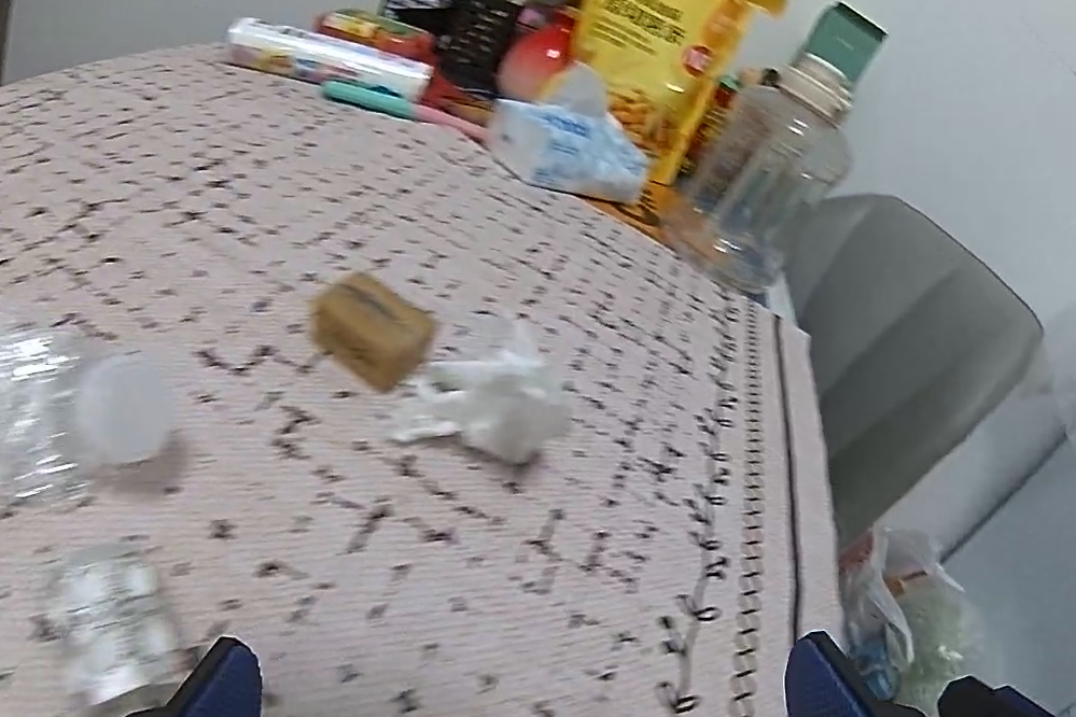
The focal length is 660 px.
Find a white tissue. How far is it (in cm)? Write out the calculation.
Location: (505, 406)
Edge pixels: (450, 361), (501, 460)
Size in pixels = √((501 − 450)² + (460 − 361)²) = 111 px
True size ≈ 4.4 cm
Depth = focal length × true size ÷ size in pixels = 660 × 4.4 ÷ 111 = 26.2 cm
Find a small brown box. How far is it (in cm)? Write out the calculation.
Location: (361, 323)
Edge pixels: (344, 365), (395, 294)
Size in pixels = √((395 − 344)² + (365 − 294)²) = 87 px
True size ≈ 3.7 cm
Depth = focal length × true size ÷ size in pixels = 660 × 3.7 ÷ 87 = 28.1 cm
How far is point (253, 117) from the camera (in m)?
0.429
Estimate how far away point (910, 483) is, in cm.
65.1
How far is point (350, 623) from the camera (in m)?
0.197
